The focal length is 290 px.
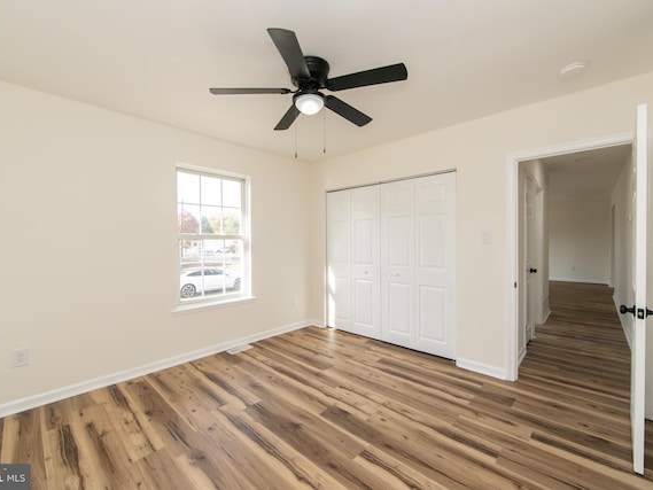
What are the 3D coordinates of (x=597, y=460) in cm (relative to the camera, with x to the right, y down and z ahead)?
(162, 129, 177)

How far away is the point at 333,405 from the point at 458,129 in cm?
295

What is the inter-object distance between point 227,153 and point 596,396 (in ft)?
14.3

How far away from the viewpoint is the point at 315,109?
1.94 m

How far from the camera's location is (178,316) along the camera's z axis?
3095 millimetres

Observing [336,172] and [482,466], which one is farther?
[336,172]

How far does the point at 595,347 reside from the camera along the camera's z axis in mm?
3646

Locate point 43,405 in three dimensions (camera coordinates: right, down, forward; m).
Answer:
(-2.32, 1.31, 2.27)

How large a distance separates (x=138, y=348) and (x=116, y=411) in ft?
2.29

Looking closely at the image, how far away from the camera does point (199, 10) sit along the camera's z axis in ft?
4.95

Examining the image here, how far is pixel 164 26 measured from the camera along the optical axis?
1.62 metres

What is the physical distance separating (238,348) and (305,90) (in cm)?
300

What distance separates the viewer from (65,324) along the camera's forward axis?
2403mm

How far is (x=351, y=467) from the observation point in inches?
66.9

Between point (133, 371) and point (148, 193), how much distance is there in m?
1.78

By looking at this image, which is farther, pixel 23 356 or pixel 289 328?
pixel 289 328

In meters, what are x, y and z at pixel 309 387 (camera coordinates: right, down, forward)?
(-0.16, 1.30, 2.62)

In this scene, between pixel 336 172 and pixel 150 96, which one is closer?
pixel 150 96

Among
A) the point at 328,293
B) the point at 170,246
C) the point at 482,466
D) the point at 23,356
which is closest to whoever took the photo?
the point at 482,466

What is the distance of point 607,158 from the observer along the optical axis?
421 centimetres

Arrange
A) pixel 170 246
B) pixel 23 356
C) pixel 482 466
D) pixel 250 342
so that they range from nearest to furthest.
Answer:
pixel 482 466 → pixel 23 356 → pixel 170 246 → pixel 250 342

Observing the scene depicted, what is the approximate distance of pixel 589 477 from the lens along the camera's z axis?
164 centimetres

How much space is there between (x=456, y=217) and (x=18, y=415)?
4.20m
